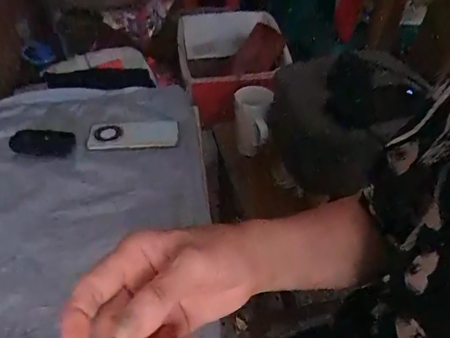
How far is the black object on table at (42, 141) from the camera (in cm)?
71.2
